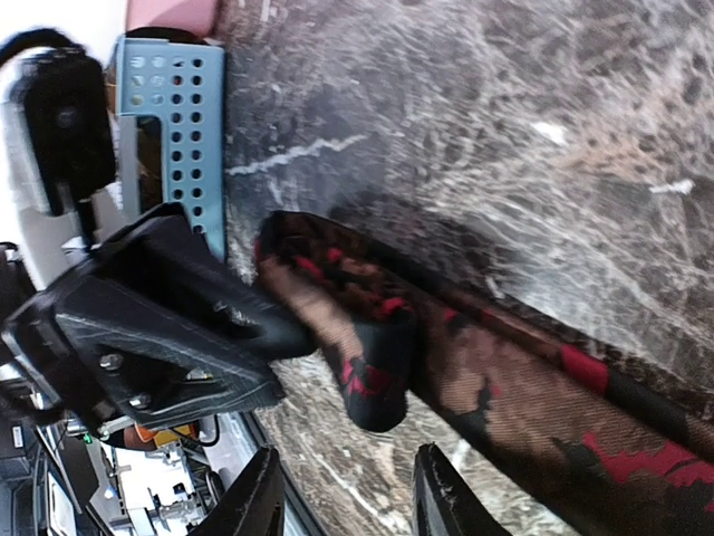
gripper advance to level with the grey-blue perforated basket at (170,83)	21.3 centimetres
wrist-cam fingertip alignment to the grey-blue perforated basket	left 13.2 centimetres, up 10.8 centimetres
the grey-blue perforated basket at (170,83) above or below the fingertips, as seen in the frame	above
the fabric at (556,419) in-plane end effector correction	right 4.3 centimetres, up 3.1 centimetres
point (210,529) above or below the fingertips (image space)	below
